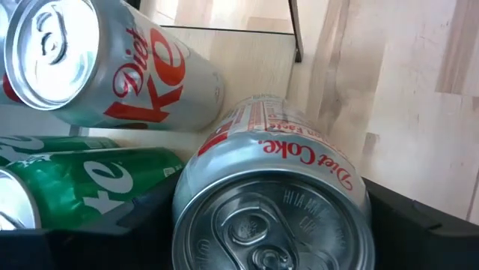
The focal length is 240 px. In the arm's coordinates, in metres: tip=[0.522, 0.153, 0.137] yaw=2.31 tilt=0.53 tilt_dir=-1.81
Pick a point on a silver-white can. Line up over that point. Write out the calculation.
Silver-white can: pixel (272, 210)
Going straight down, the gripper lands at: (264, 179)
Offset right in the image ≈ 0.012 m
Offset up in the image ≈ -0.005 m
Image right, in the arm's axes = (cos(yaw), sin(yaw)) = (cos(2.31), sin(2.31)) = (-0.674, 0.739)
Image up, in the arm's axes = (-sin(yaw), cos(yaw)) = (-0.739, -0.674)
Move = offset right × image right + offset up × image up = 0.012 × (-0.674, 0.739) + (-0.005) × (-0.739, -0.674) = (-0.004, 0.012) m
New position = tip + move = (0.522, 0.153) + (-0.004, 0.012) = (0.518, 0.165) m
Distance to move = √((-0.004)² + 0.012²) = 0.013 m
Lined up before moving (within 0.02 m)? 0.013 < 0.02, so yes
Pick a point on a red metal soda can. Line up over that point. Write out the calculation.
Red metal soda can: pixel (9, 97)
Going straight down, the gripper lands at: (264, 179)
Offset right in the image ≈ -0.138 m
Offset up in the image ≈ 0.043 m
Image right, in the arm's axes = (cos(yaw), sin(yaw)) = (cos(2.31), sin(2.31)) = (-0.674, 0.739)
Image up, in the arm's axes = (-sin(yaw), cos(yaw)) = (-0.739, -0.674)
Move = offset right × image right + offset up × image up = -0.138 × (-0.674, 0.739) + 0.043 × (-0.739, -0.674) = (0.061, -0.131) m
New position = tip + move = (0.522, 0.153) + (0.061, -0.131) = (0.583, 0.022) m
Distance to move = √(0.061² + (-0.131)²) = 0.145 m
Lined up before moving (within 0.02 m)? 0.145 ≥ 0.02, so no
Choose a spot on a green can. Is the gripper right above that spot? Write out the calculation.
Green can: pixel (63, 187)
Going straight down, the gripper lands at: (264, 179)
Offset right in the image ≈ -0.090 m
Offset up in the image ≈ -0.003 m
Image right, in the arm's axes = (cos(yaw), sin(yaw)) = (cos(2.31), sin(2.31)) = (-0.674, 0.739)
Image up, in the arm's axes = (-sin(yaw), cos(yaw)) = (-0.739, -0.674)
Move = offset right × image right + offset up × image up = -0.090 × (-0.674, 0.739) + (-0.003) × (-0.739, -0.674) = (0.063, -0.064) m
New position = tip + move = (0.522, 0.153) + (0.063, -0.064) = (0.585, 0.089) m
Distance to move = √(0.063² + (-0.064)²) = 0.090 m
Lined up (within 0.02 m)? 0.090 ≥ 0.02, so no
